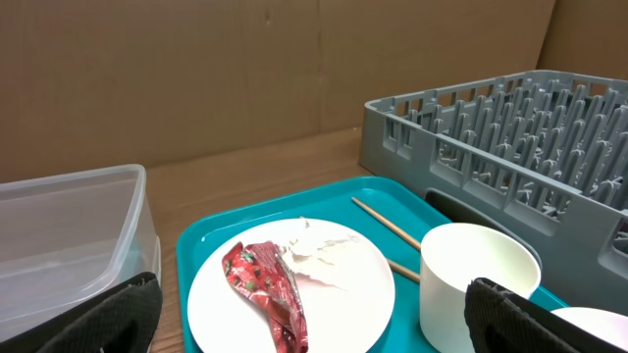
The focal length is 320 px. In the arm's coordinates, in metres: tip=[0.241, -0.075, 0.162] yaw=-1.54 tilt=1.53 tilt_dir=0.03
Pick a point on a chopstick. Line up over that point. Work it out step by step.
Chopstick: pixel (406, 236)
Where the gripper would land: below the image
Offset right in the image ≈ 0.103 m
Offset up in the image ≈ 0.225 m
Image right, in the arm's axes = (cos(yaw), sin(yaw)) = (cos(-1.54), sin(-1.54)) = (0.031, -1.000)
Image up, in the arm's axes = (-sin(yaw), cos(yaw)) = (1.000, 0.031)
Move = offset right × image right + offset up × image up = 0.103 × (0.031, -1.000) + 0.225 × (1.000, 0.031) = (0.228, -0.096) m
New position = tip + move = (0.241, -0.075) + (0.228, -0.096) = (0.469, -0.171) m
Length of the move = √(0.228² + (-0.096)²) = 0.247 m
Already lined up (within 0.02 m)? 0.247 ≥ 0.02, so no
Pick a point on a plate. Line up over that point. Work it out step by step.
Plate: pixel (347, 314)
Where the gripper would land: below the image
Offset right in the image ≈ 0.026 m
Offset up in the image ≈ 0.121 m
Image right, in the arm's axes = (cos(yaw), sin(yaw)) = (cos(-1.54), sin(-1.54)) = (0.031, -1.000)
Image up, in the arm's axes = (-sin(yaw), cos(yaw)) = (1.000, 0.031)
Move = offset right × image right + offset up × image up = 0.026 × (0.031, -1.000) + 0.121 × (1.000, 0.031) = (0.122, -0.022) m
New position = tip + move = (0.241, -0.075) + (0.122, -0.022) = (0.363, -0.097) m
Length of the move = √(0.122² + (-0.022)²) = 0.124 m
Already lined up (within 0.02 m)? 0.124 ≥ 0.02, so no
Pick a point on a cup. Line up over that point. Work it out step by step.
Cup: pixel (469, 251)
Where the gripper would land: below the image
Offset right in the image ≈ 0.126 m
Offset up in the image ≈ 0.134 m
Image right, in the arm's axes = (cos(yaw), sin(yaw)) = (cos(-1.54), sin(-1.54)) = (0.031, -1.000)
Image up, in the arm's axes = (-sin(yaw), cos(yaw)) = (1.000, 0.031)
Move = offset right × image right + offset up × image up = 0.126 × (0.031, -1.000) + 0.134 × (1.000, 0.031) = (0.138, -0.122) m
New position = tip + move = (0.241, -0.075) + (0.138, -0.122) = (0.379, -0.197) m
Length of the move = √(0.138² + (-0.122)²) = 0.184 m
Already lined up (within 0.02 m)? 0.184 ≥ 0.02, so no
